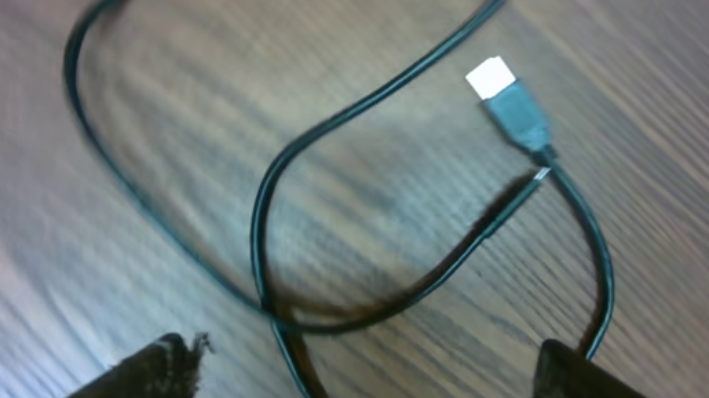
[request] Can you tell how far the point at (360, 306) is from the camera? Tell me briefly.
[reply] About 17.9 centimetres.
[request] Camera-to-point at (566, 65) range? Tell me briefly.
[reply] 18.4 centimetres or so.
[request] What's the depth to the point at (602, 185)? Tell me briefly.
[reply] 18.3 centimetres from the camera.
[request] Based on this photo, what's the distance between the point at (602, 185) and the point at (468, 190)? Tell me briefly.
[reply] Just about 5.7 centimetres.
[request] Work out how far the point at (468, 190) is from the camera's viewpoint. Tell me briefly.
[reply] About 18.1 centimetres from the camera.
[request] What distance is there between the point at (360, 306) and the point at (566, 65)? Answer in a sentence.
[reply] It comes to 13.2 centimetres.
